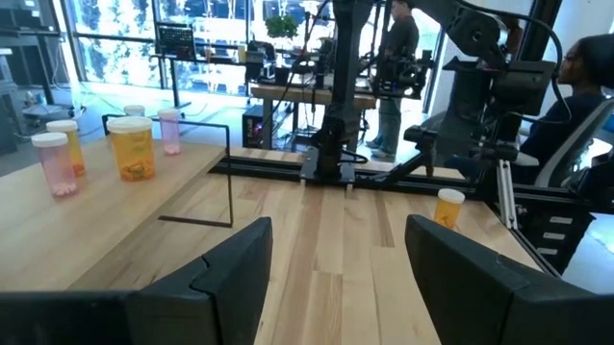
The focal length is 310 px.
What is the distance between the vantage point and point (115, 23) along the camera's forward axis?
3.913 m

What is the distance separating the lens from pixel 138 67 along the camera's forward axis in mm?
4107

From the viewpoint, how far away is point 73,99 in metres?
3.843

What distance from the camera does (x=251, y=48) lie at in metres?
3.444

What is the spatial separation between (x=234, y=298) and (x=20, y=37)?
4684 mm

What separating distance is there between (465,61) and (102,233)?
0.551m

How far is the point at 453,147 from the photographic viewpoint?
484 millimetres

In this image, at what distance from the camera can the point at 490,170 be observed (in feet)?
2.270

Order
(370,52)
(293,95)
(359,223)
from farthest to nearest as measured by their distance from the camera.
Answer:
(370,52) > (293,95) > (359,223)

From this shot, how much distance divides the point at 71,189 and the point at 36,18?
447.8 centimetres

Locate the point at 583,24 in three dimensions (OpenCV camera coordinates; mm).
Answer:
(2884, -1545, 3205)

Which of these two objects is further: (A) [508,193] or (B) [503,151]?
(A) [508,193]

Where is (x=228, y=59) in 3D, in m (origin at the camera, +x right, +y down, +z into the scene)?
(-0.902, -1.308, 3.601)

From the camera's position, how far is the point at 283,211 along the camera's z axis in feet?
1.995

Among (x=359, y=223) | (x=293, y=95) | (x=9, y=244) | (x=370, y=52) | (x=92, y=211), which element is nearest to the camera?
(x=9, y=244)

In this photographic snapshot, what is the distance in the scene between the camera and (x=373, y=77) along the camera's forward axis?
2.245 meters

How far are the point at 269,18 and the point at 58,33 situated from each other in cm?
313.5

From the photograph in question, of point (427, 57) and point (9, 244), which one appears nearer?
point (9, 244)

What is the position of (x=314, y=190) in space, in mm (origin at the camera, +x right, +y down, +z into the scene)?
(17, 41, 702)

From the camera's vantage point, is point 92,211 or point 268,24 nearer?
point 92,211

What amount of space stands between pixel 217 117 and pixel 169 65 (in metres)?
1.036

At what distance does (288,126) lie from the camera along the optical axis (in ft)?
10.113

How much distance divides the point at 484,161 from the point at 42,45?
469.4 centimetres
